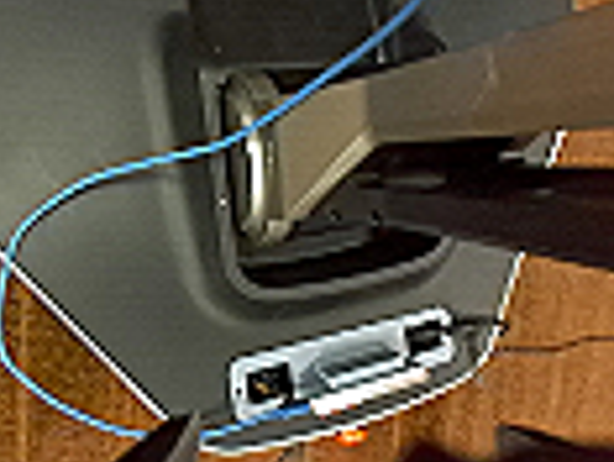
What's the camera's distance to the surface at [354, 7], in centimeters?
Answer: The camera sees the surface at [354, 7] at a depth of 45.6 cm.
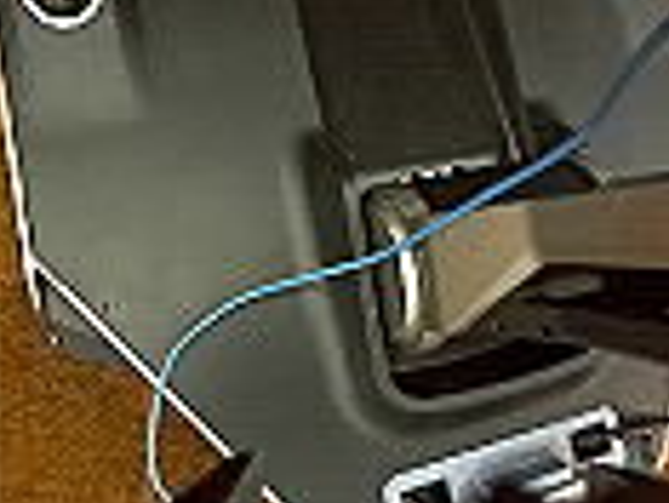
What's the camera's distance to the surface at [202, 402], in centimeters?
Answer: The camera sees the surface at [202, 402] at a depth of 36.6 cm.
